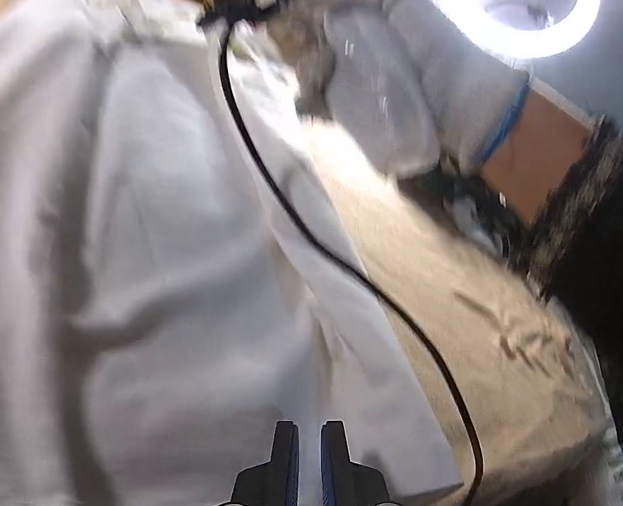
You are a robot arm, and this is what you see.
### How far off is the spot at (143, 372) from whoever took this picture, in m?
0.113 m

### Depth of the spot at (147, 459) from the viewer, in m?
0.096 m

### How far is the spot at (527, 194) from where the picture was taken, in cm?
17.4 cm

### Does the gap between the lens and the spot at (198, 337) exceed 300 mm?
No

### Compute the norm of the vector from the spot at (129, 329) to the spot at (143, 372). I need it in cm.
1.6 cm

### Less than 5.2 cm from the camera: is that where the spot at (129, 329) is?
No

